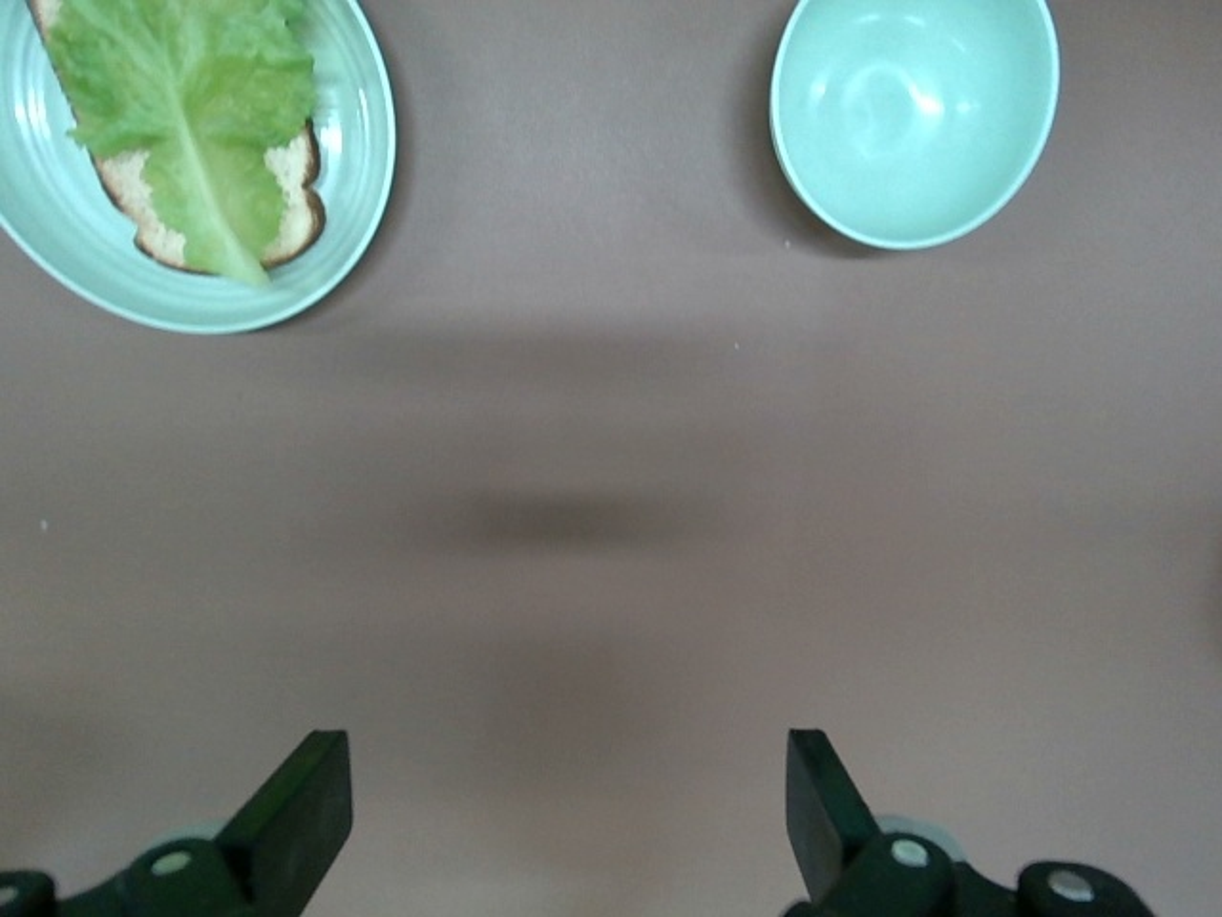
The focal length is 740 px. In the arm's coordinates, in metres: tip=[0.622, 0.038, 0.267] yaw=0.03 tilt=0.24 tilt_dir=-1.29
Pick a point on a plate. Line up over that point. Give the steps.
Plate: at (58, 211)
Going straight down, the gripper lands at: (568, 424)
Offset right in the picture ~ -0.244 m
Offset up in the picture ~ 0.121 m
Picture right, in the arm's axes = (cos(yaw), sin(yaw)) = (cos(0.03), sin(0.03)) = (1.000, 0.030)
Picture up, in the arm's axes = (-sin(yaw), cos(yaw)) = (-0.030, 1.000)
Move = offset right * picture right + offset up * picture up = -0.244 * (1.000, 0.030) + 0.121 * (-0.030, 1.000) = (-0.248, 0.114) m
Target = tip + move = (0.622, 0.038) + (-0.248, 0.114) = (0.374, 0.152) m
Length of the move = sqrt((-0.248)**2 + 0.114**2) = 0.273 m
Lined up before moving (within 0.02 m)? 0.273 >= 0.02, so no
